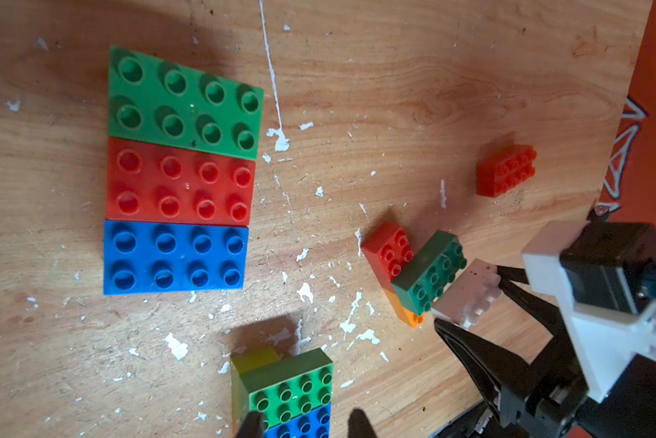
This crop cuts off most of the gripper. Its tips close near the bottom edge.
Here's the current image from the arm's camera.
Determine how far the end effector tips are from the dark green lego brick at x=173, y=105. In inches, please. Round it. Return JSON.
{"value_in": 5}
